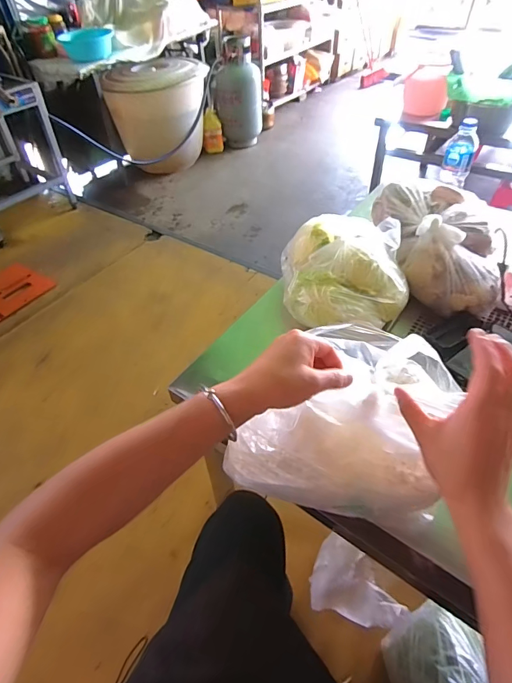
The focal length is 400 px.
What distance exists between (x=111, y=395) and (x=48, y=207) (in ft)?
4.918

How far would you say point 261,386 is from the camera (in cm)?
35.7

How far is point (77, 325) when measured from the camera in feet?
5.145

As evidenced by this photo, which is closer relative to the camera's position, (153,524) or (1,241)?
(153,524)

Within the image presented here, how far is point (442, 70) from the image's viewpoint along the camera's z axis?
66.08 inches

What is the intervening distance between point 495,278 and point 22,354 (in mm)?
1515

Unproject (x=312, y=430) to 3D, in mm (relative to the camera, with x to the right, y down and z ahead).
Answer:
(60, 95, 444)

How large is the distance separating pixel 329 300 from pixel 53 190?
245.3 centimetres

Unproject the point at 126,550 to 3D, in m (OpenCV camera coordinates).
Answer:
(-0.326, 0.521, 1.035)

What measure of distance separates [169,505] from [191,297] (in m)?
0.803

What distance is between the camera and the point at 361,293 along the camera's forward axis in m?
0.700

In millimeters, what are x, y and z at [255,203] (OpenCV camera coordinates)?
(-3, -858, 2453)

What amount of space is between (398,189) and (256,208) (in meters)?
1.686

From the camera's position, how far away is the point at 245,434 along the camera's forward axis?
50.0cm

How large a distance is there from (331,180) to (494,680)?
2.699 metres

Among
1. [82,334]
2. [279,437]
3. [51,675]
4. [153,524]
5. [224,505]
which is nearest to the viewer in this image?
[279,437]

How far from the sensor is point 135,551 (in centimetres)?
103.8

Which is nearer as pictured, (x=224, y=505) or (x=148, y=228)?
(x=224, y=505)

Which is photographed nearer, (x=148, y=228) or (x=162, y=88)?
(x=148, y=228)

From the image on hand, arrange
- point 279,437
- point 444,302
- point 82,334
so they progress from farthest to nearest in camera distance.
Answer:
point 82,334 > point 444,302 > point 279,437

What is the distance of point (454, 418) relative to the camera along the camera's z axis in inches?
13.93

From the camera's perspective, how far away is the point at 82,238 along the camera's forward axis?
77.95 inches

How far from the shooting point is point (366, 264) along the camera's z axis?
68.6 cm
